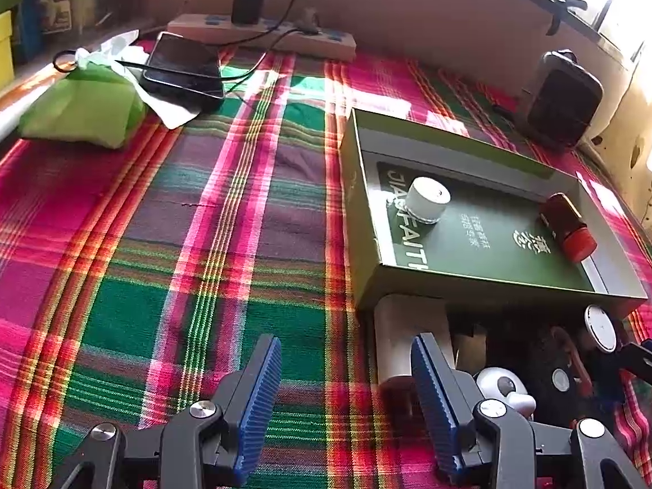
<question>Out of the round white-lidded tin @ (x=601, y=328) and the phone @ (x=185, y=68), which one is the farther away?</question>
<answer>The phone is more distant.</answer>
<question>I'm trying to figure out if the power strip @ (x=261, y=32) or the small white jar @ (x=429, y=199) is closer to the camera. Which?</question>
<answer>The small white jar is in front.</answer>
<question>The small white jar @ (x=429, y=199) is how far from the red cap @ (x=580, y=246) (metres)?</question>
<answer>I'd say 0.142 m.</answer>
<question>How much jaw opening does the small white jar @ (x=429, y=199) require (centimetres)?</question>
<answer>2.7 cm, roughly.</answer>
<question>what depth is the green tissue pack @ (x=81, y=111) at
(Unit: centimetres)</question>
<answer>Close to 16.8 cm.</answer>
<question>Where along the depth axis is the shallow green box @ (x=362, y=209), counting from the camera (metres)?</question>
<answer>Estimated at 0.178 m.</answer>
